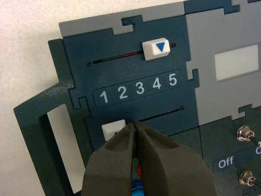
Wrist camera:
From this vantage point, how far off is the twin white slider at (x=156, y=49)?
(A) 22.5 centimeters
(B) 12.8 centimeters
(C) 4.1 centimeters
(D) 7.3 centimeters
B
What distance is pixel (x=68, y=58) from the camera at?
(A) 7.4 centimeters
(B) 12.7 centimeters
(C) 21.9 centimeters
B
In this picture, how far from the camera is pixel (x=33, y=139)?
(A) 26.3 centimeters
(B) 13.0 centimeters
B
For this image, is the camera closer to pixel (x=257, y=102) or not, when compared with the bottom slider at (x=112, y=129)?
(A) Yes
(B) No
B
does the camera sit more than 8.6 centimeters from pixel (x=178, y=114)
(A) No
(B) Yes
B
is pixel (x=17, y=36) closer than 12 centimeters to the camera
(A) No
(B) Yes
A
